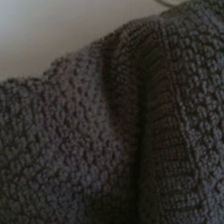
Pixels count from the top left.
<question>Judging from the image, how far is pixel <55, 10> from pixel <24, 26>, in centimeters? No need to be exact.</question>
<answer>~2 centimeters</answer>
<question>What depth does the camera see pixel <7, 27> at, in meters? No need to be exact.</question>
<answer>~0.18 meters</answer>
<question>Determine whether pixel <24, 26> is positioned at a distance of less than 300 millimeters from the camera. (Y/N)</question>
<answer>Y</answer>
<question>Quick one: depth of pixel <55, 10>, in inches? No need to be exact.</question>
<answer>~7 inches</answer>
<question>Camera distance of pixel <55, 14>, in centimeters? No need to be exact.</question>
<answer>~18 centimeters</answer>
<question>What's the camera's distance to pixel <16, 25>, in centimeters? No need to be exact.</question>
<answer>~18 centimeters</answer>
